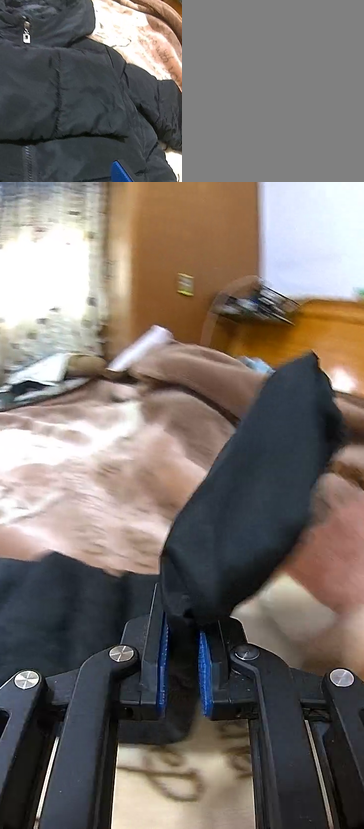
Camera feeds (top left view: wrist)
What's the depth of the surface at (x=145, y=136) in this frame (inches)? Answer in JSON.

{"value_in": 10.1}

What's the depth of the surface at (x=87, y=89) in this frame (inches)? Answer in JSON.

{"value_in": 8.5}

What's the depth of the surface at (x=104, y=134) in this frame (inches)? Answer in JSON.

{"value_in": 8.1}

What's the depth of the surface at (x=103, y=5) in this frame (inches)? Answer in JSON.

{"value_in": 28.0}

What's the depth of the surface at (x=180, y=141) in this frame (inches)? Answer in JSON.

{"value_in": 11.7}

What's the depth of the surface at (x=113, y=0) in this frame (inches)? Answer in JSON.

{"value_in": 33.3}

